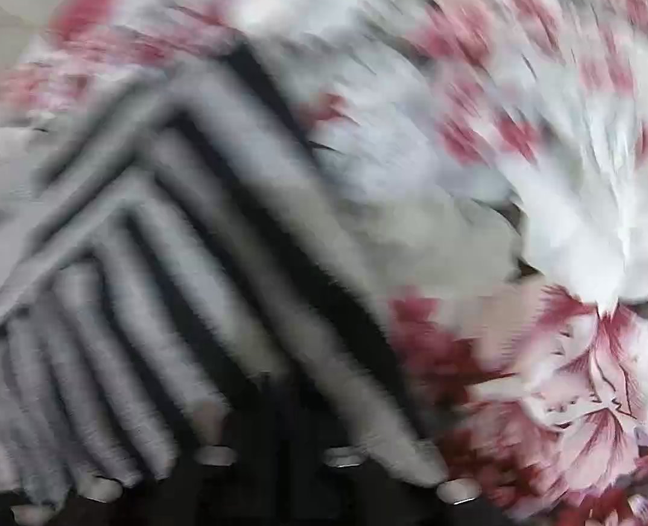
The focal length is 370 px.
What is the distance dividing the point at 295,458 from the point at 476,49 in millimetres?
153

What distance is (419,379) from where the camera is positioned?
10.6 centimetres

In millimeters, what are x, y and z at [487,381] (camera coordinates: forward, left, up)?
(97, -49, -33)

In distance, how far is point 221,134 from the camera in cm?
14.6

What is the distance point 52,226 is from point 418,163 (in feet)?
0.64

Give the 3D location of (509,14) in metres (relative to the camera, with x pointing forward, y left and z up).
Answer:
(0.115, -0.081, 0.104)

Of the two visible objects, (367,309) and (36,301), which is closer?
(367,309)

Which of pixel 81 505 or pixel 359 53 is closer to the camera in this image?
pixel 81 505

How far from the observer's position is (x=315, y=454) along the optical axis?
0.09m

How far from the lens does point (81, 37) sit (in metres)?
0.17

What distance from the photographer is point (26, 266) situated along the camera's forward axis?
17.4 centimetres

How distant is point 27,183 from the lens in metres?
0.18

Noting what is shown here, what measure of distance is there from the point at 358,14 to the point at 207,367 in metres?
0.16

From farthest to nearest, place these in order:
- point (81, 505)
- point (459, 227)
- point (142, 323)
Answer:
point (142, 323) → point (459, 227) → point (81, 505)

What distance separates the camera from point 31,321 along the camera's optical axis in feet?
0.55

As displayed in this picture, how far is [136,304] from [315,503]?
0.11 m

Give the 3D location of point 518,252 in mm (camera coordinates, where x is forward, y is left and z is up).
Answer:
(105, -61, 4)

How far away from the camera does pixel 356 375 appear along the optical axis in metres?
0.11

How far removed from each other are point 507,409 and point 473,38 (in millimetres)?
133

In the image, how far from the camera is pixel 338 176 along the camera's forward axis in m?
0.13

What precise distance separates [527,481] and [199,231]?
0.473 feet

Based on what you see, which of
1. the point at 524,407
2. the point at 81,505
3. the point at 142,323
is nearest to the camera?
the point at 81,505

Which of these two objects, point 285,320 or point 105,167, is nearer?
point 285,320
